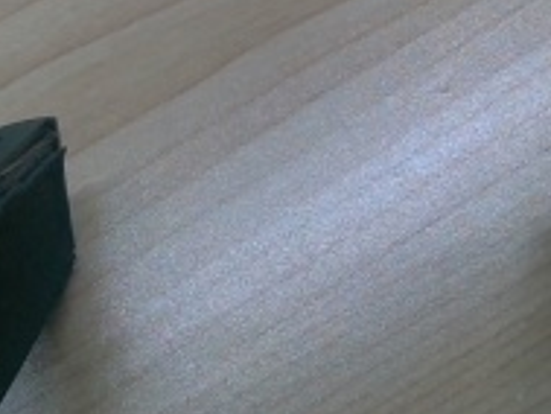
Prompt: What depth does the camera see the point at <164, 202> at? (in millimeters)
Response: Maybe 109 millimeters.

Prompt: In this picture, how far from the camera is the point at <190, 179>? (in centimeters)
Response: Roughly 11.1 centimeters from the viewpoint.

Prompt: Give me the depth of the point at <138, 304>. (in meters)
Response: I'd estimate 0.103 meters.

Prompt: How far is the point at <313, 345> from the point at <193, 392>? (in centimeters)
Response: Around 2.0 centimeters.

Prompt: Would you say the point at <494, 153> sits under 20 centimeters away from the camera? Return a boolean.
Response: True

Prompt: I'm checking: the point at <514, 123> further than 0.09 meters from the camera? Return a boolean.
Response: True

